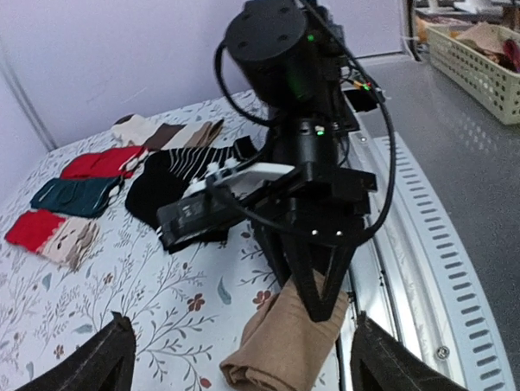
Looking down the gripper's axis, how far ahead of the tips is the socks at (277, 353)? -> about 38 mm
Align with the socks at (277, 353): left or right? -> right
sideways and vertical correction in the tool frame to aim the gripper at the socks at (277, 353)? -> 22 mm right, 72 mm down
